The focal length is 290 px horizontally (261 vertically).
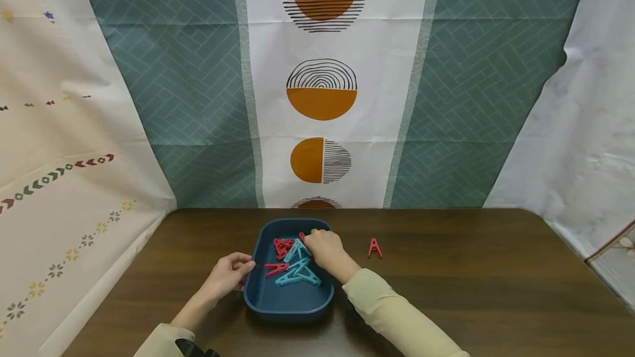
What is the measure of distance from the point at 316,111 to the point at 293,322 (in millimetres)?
468

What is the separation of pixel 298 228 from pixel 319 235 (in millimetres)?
127

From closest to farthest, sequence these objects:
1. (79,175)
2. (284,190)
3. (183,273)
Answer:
(79,175), (183,273), (284,190)

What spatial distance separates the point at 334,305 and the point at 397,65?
53.6cm

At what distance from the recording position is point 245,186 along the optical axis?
774 mm

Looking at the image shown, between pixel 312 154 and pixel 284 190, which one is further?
pixel 284 190

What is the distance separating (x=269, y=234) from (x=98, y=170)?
0.395 metres

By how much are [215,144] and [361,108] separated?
0.343m

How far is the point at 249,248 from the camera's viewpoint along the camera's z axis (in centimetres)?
72.9

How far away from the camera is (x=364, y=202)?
78.8 cm

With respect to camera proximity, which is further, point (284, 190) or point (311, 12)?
point (284, 190)

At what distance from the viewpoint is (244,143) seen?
0.679m

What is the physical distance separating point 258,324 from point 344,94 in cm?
52.3

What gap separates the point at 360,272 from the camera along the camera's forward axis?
0.486 meters

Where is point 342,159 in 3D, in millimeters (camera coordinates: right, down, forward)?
(61, -52, 698)

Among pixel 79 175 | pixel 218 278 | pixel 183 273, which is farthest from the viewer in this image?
pixel 183 273

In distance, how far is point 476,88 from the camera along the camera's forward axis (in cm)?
58.9

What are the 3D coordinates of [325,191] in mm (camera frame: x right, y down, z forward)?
(20, 39, 770)

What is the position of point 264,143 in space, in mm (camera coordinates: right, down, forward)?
(-130, -96, 696)

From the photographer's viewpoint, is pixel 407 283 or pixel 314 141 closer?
pixel 407 283

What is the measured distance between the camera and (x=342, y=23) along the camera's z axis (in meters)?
0.525

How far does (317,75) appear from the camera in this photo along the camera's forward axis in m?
0.588

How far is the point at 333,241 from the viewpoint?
1.850ft
